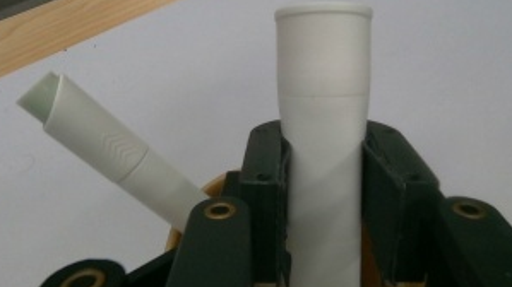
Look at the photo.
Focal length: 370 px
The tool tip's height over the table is 8.7 centimeters.
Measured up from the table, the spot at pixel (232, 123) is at 0.0 centimeters.
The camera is 18.3 centimeters above the table.
